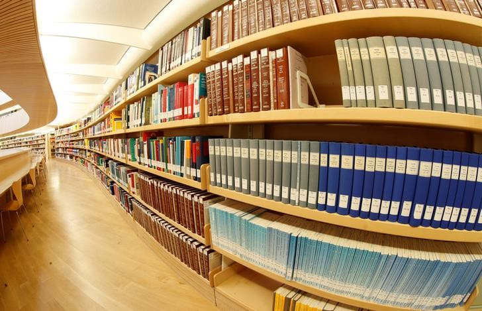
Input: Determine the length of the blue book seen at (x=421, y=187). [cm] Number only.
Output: 27.1
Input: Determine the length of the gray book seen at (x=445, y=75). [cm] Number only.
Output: 25.6
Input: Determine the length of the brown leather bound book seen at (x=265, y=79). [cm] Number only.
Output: 27.2
